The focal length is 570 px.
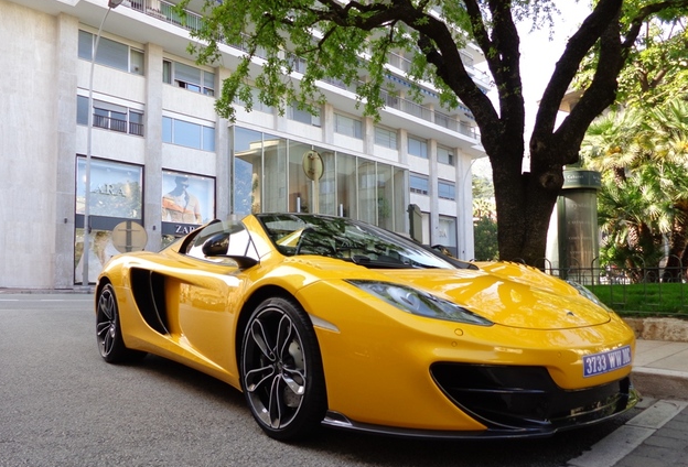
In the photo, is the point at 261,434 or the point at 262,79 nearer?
the point at 261,434

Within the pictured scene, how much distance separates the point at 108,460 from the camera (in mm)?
2467

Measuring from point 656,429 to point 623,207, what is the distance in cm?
1346

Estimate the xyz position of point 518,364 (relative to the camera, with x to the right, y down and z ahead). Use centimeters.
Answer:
(70, 52, 230)

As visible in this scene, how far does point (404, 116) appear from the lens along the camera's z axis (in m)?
36.0

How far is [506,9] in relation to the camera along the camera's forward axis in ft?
25.3

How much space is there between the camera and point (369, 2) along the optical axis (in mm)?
11102

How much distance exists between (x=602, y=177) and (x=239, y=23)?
11.9 metres

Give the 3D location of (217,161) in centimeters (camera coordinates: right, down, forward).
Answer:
(-576, -329, 2603)

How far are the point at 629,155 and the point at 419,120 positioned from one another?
22343 mm

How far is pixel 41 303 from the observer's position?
11.3m

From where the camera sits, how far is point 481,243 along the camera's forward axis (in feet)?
192

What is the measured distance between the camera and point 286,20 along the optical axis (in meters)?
9.48

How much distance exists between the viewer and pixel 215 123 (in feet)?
86.2

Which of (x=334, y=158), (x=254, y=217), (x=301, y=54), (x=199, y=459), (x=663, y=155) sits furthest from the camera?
(x=334, y=158)

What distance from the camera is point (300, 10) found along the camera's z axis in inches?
364

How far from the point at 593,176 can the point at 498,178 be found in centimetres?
600

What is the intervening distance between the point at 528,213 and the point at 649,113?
33.5ft

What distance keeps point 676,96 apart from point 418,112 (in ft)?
77.8

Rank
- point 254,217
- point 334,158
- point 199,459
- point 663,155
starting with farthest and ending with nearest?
point 334,158 → point 663,155 → point 254,217 → point 199,459

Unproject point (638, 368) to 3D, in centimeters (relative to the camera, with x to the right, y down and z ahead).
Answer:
(208, 95, 403)

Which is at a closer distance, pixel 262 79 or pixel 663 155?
pixel 262 79

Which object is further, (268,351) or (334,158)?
(334,158)
